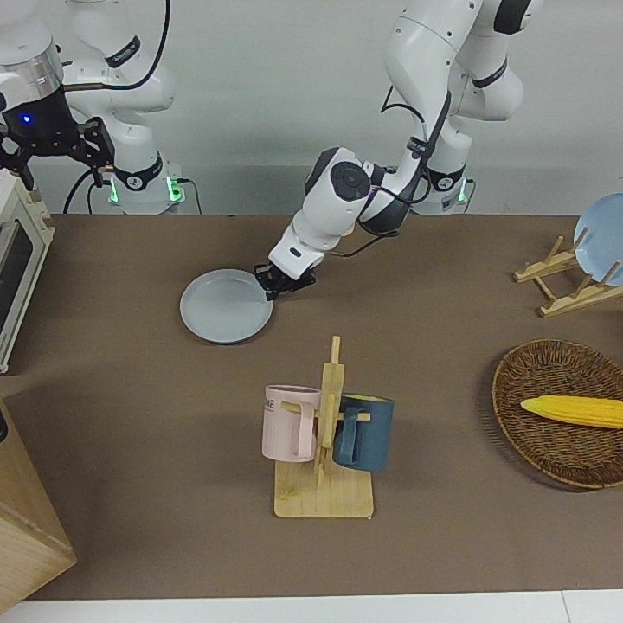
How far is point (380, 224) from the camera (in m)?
0.916
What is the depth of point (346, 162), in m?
0.827
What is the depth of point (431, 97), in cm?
84.1
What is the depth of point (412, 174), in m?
0.894
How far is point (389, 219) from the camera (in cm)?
90.5
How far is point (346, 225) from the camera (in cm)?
85.2
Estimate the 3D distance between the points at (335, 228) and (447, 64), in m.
0.307
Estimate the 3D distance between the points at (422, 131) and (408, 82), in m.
0.081
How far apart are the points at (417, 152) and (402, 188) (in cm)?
6.1
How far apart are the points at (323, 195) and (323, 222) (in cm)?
4.5
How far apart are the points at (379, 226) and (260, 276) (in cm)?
24.0
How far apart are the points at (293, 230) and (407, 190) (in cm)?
20.5
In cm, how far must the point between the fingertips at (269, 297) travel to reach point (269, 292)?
3.0
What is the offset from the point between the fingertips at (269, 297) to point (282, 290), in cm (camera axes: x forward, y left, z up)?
-3.9, -2.8, 1.3
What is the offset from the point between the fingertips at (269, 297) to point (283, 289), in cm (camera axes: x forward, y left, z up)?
-3.9, -3.0, 1.4
